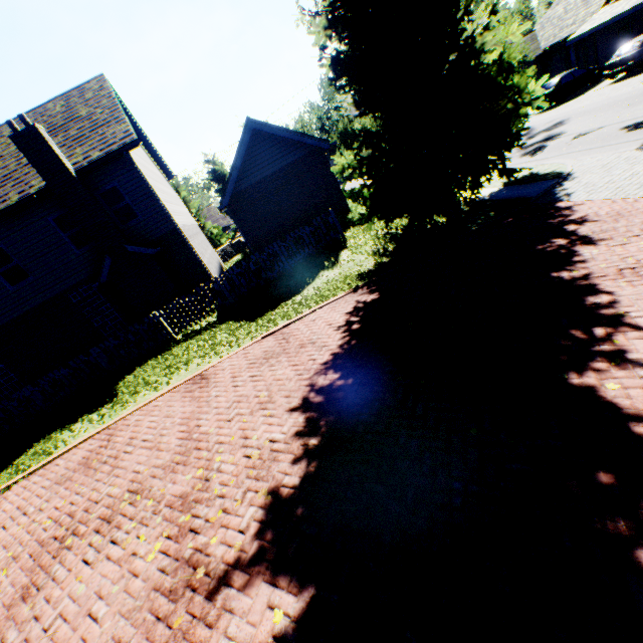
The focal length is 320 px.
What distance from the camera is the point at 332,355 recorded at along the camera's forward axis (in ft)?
22.4

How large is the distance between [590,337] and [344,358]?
3908 millimetres

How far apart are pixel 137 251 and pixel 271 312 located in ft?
23.0

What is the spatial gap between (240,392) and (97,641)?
4.04m

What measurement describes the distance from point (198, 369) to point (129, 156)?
9.91 metres

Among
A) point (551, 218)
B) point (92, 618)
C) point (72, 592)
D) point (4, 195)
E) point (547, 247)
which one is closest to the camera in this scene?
point (92, 618)

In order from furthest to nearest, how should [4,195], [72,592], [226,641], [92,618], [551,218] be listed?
[4,195]
[551,218]
[72,592]
[92,618]
[226,641]

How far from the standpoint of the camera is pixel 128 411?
873 centimetres

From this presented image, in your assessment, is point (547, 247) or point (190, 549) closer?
point (190, 549)

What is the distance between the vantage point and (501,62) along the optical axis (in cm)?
800

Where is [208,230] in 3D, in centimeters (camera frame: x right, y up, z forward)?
(-1365, 1098, 3881)

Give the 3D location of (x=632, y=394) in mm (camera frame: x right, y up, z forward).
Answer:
(3396, -796, 3512)

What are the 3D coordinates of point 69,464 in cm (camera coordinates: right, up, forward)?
(-599, -341, 765)

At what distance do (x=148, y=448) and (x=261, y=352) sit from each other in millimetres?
3254

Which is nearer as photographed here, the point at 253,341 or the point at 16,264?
the point at 253,341

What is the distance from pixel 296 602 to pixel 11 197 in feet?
55.5

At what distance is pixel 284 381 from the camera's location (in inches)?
262

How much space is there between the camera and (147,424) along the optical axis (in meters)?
7.64

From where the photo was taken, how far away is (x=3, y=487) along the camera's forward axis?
26.6 feet

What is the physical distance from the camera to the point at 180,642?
313cm

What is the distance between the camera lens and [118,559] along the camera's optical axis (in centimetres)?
441

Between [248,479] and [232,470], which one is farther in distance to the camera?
[232,470]

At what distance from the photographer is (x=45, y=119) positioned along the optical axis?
15.0 m
